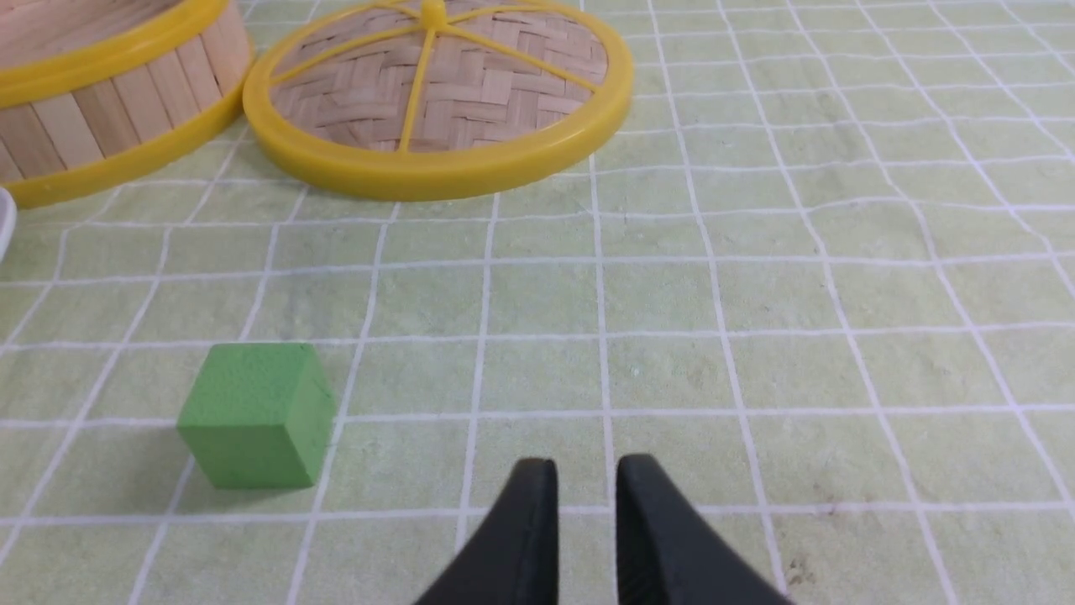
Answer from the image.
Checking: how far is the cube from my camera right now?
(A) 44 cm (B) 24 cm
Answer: B
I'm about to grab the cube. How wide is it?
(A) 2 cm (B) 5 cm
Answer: B
